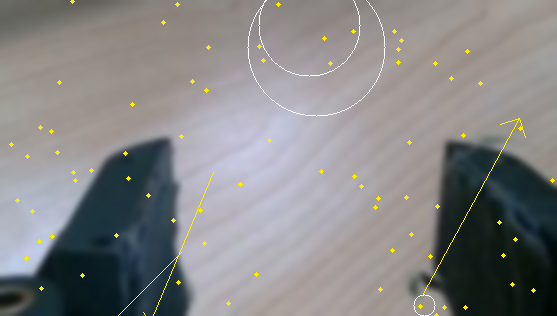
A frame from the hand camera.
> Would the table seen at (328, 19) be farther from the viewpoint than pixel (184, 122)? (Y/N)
Y
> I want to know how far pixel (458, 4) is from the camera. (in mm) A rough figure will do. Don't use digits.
three hundred nineteen millimetres
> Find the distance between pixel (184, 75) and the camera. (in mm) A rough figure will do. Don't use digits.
two hundred twenty-three millimetres
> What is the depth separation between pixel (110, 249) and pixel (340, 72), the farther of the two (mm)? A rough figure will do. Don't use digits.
one hundred eighty-five millimetres
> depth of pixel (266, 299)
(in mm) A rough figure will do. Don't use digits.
one hundred ninety-five millimetres
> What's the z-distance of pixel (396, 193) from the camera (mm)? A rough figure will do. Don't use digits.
two hundred forty millimetres
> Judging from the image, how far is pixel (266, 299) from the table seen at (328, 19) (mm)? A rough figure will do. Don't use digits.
one hundred thirty millimetres
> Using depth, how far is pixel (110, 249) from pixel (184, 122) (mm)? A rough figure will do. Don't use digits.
one hundred forty-three millimetres
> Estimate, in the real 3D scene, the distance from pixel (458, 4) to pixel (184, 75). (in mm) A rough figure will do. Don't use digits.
one hundred sixty millimetres
